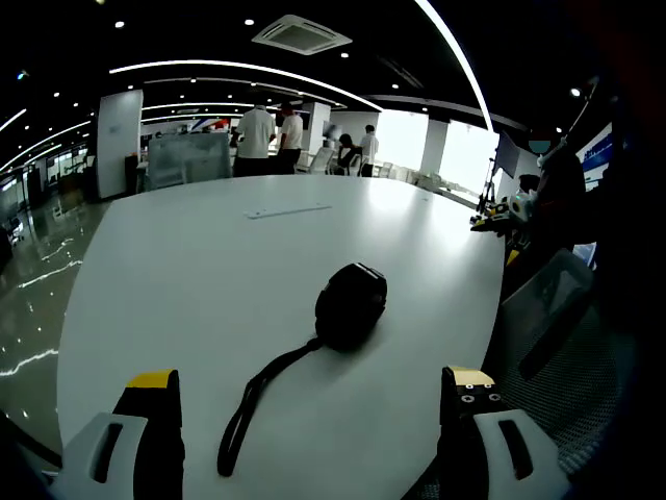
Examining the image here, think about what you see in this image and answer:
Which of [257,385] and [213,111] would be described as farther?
[213,111]

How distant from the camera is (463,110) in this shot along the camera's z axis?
3.650 meters

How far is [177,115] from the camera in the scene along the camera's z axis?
460.5cm

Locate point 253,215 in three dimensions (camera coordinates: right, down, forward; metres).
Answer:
(-0.189, -0.135, 0.580)

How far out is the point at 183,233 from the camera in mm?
438

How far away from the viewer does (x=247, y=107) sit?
5.487 metres

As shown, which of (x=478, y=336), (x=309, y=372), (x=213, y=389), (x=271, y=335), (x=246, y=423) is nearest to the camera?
(x=246, y=423)

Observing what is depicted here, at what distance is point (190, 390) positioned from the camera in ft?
0.540

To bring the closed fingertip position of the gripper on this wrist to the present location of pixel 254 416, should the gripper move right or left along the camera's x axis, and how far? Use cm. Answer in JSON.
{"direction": "left", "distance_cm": 6.5}

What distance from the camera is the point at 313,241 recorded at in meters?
0.488

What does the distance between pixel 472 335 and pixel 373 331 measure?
0.580 feet

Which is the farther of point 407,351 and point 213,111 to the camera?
point 213,111

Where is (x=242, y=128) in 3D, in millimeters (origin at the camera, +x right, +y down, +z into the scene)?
(-1026, -1762, 2364)

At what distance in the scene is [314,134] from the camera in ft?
19.339

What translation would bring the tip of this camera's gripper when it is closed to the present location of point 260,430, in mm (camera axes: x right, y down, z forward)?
(-57, 88, 33)

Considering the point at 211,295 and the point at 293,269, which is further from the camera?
the point at 293,269

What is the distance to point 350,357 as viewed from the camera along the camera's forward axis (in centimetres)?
23.7

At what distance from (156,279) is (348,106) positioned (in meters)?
7.667

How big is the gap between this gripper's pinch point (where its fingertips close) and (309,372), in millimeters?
114

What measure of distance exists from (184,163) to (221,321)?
104.8 centimetres

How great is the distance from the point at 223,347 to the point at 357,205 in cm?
71.9

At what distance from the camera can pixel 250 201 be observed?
69.1cm

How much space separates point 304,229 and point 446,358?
41.9 cm

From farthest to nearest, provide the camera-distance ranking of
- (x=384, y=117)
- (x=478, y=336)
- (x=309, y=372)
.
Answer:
(x=384, y=117)
(x=478, y=336)
(x=309, y=372)

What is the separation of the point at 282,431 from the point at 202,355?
0.119 m

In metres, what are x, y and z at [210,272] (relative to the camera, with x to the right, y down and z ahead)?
(-0.184, 0.014, 0.334)

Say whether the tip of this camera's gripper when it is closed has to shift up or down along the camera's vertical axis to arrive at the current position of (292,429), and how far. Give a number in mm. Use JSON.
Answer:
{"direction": "down", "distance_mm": 88}
